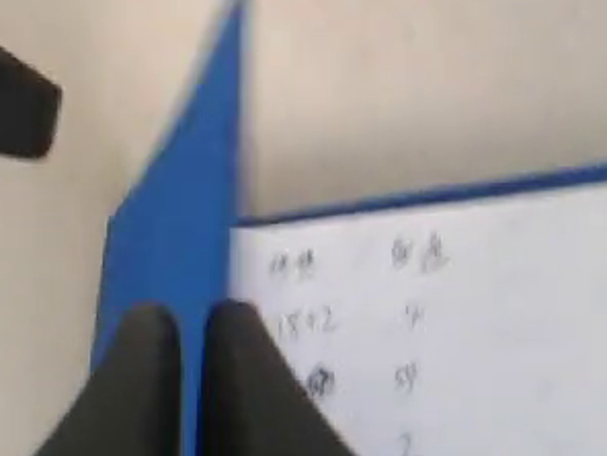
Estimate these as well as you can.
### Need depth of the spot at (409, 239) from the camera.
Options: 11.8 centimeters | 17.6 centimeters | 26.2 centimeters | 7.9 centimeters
26.2 centimeters

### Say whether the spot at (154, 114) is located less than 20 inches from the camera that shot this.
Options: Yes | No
Yes

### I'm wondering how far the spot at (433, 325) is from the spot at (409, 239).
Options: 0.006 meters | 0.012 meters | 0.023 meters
0.023 meters

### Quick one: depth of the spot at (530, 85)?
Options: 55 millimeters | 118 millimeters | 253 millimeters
253 millimeters

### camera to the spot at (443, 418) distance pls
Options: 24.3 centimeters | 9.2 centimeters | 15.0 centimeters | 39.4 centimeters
24.3 centimeters

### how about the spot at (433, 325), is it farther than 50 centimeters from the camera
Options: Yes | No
No

